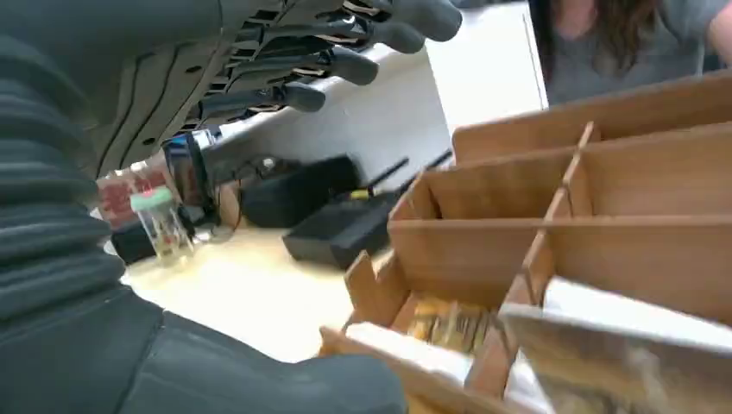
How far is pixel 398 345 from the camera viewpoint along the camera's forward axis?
0.20 meters

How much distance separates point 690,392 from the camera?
0.07 m

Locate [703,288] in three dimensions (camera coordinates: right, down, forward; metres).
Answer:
(0.120, 0.028, 0.132)

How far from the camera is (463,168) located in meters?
0.23

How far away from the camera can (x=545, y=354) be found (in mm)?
86

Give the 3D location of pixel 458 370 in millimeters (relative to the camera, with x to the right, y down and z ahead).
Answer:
(42, 73, 168)

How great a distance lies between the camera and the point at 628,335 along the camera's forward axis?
0.07m

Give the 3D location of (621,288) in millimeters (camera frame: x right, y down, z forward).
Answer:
(103, 32, 149)

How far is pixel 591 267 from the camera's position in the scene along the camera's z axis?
0.15 m

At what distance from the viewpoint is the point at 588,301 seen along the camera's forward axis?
147mm

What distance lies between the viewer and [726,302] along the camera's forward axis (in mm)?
130

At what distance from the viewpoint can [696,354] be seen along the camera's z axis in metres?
0.06
